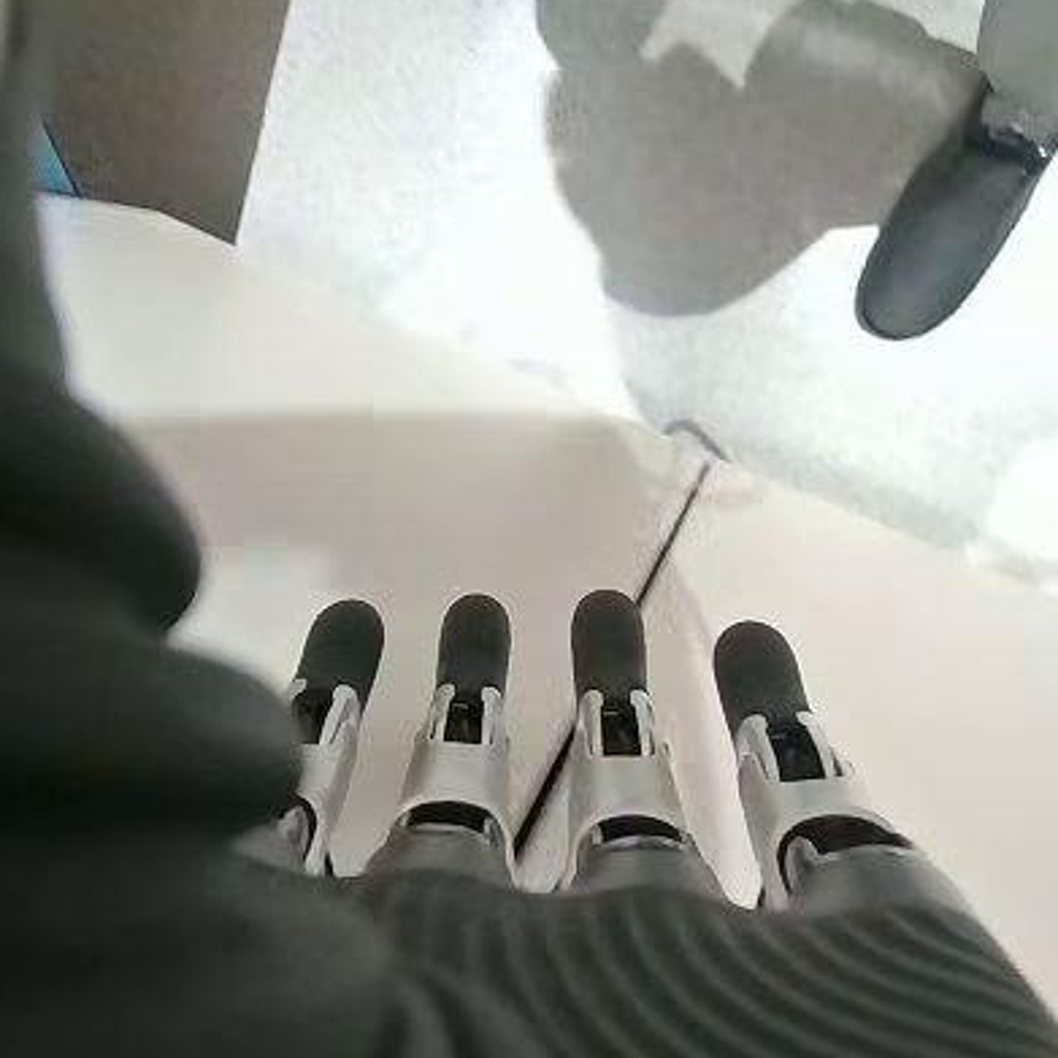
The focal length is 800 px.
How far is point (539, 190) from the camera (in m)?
0.51
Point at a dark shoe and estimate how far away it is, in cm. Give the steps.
Pixel: (945, 228)
Opposite edges: (908, 187), (1003, 244)
Size in the image = √((1003 - 908)² + (244 - 187)²) = 111 px
True size ≈ 6.2 cm
Depth = focal length · true size / size in the image = 800 · 6.2 / 111 = 44.7 cm
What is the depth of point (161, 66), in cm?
51.8
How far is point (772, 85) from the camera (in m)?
0.46
